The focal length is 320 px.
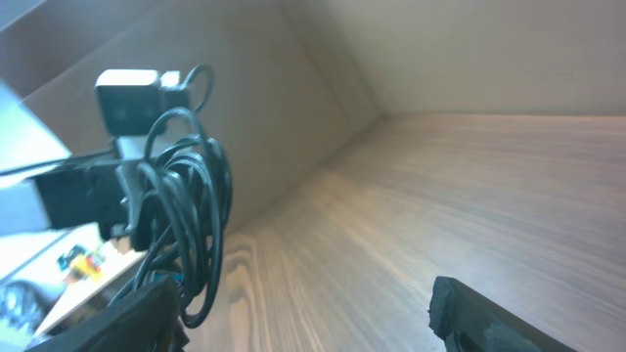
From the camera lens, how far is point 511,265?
13.98 inches

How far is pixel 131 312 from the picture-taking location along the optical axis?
0.069m

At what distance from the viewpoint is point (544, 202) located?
1.298ft

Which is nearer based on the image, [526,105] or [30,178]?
[30,178]

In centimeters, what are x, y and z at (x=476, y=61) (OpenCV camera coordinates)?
(31.3, -21.4, 59.0)

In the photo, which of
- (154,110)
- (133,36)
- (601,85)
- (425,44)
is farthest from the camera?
(133,36)

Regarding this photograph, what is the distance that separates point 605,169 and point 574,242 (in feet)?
0.391

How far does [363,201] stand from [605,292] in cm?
40.3

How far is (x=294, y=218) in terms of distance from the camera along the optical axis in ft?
2.550

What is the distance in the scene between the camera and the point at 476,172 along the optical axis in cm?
51.8

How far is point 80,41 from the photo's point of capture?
754 mm

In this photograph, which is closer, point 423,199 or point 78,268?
point 423,199

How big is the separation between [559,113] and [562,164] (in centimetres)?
15.5

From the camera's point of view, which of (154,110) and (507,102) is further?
(507,102)

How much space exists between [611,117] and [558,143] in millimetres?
70

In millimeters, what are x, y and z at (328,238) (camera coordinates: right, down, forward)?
(36, 123, 620)

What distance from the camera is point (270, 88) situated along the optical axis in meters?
0.900

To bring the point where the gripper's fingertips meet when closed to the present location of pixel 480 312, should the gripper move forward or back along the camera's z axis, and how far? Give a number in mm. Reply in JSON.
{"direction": "back", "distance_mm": 23}

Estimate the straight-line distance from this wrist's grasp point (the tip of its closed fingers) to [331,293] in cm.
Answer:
42.5

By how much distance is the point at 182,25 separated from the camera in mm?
816

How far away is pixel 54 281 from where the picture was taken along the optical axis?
2333 millimetres

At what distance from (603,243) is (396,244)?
0.793ft

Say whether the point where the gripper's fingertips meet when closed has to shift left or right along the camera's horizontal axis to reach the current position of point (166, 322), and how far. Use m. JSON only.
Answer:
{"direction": "left", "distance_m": 0.039}

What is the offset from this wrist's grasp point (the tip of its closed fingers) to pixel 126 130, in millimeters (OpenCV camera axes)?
(-138, -69, 144)

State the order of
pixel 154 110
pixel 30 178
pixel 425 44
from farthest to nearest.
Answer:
pixel 425 44, pixel 30 178, pixel 154 110

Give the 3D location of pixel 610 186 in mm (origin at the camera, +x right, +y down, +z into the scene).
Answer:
(347, 13, 362)

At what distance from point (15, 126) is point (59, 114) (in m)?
1.670
